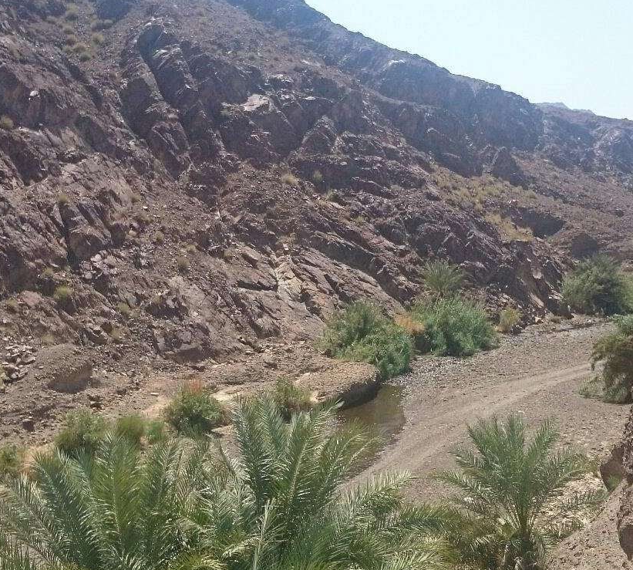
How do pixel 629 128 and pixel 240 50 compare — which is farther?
pixel 629 128

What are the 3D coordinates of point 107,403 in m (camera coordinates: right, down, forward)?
(-5.64, 3.17, 18.57)

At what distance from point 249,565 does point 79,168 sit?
25267 mm

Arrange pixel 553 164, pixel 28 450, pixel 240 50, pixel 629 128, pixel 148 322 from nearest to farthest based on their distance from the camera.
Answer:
pixel 28 450 < pixel 148 322 < pixel 240 50 < pixel 553 164 < pixel 629 128

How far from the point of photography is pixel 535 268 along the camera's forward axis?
135 feet

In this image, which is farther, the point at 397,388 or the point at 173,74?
the point at 173,74

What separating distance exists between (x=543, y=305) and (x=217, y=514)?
3561 cm

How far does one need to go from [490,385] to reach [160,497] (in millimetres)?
19881

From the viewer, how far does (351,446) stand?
759 cm

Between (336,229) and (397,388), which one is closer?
(397,388)

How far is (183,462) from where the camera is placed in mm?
7548

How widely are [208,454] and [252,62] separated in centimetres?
4211

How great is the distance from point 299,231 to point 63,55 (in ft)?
51.0

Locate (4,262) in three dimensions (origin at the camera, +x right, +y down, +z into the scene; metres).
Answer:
(-9.85, -0.70, 21.26)

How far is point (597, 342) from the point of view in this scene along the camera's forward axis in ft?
68.0

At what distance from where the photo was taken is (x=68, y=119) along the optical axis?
29671mm

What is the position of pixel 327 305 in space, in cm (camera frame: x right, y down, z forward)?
(44, 83, 2980)

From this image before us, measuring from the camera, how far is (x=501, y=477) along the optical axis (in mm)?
9261

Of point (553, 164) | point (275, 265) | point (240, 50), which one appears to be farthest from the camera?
point (553, 164)

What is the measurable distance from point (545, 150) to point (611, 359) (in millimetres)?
44621

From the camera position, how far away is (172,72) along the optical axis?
130 ft

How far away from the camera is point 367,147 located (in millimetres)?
42857

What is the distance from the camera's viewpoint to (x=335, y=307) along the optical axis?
2988cm
